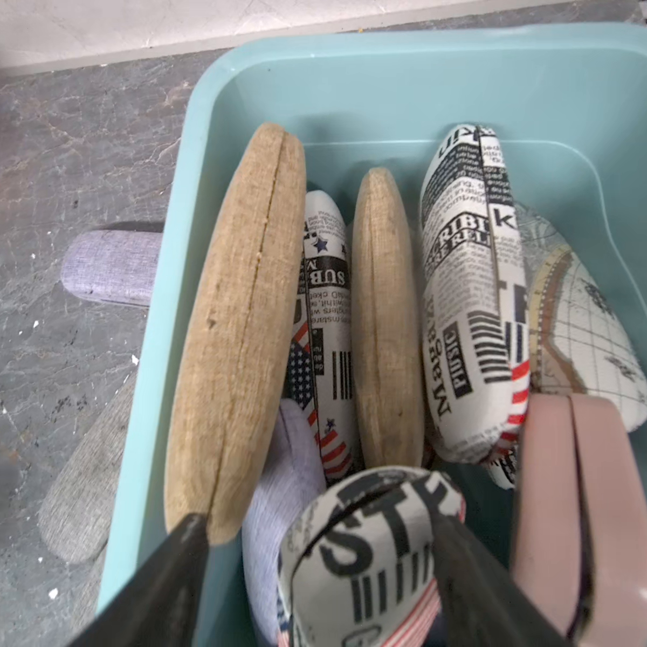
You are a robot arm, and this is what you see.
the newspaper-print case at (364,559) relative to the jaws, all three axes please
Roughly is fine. 9 mm to the right; 3 mm down; 5 mm back
